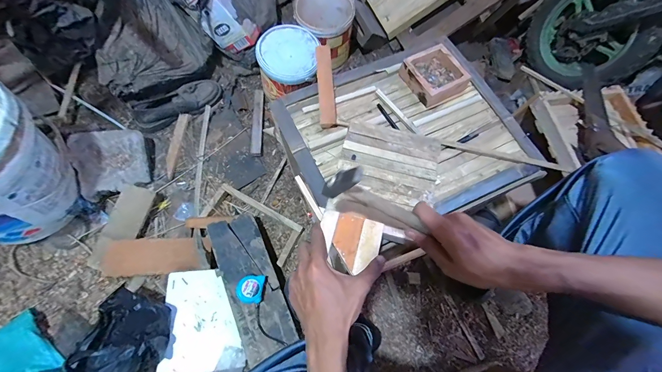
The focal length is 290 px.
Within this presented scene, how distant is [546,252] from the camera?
11.78 inches

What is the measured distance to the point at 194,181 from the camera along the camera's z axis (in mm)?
846

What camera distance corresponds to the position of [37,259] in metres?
0.74

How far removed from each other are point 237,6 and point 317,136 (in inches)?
25.36

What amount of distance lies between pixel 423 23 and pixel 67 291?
1349 millimetres

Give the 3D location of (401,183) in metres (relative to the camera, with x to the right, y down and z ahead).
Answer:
(0.107, -0.003, 0.440)

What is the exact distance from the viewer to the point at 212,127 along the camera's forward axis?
913 mm

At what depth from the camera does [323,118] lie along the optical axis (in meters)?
0.53

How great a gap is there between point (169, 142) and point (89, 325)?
52.1 centimetres

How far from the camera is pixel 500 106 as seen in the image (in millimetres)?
555

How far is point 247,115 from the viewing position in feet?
3.13

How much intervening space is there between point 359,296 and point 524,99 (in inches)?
40.05

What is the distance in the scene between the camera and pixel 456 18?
40.10 inches

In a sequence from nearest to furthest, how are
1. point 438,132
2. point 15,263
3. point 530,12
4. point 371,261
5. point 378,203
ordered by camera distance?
1. point 378,203
2. point 371,261
3. point 438,132
4. point 15,263
5. point 530,12

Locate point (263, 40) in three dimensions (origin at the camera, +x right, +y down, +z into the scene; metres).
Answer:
(-0.197, -0.429, 0.849)

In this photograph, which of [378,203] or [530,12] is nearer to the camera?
[378,203]

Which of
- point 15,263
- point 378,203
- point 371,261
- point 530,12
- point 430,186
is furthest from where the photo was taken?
point 530,12

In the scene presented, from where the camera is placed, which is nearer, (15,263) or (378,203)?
(378,203)

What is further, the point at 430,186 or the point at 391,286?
the point at 391,286

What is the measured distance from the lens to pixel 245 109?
971 mm

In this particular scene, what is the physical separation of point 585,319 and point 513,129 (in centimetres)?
32.6

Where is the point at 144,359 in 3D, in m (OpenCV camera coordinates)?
(-0.368, 0.342, 0.569)

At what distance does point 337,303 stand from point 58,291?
0.80 metres
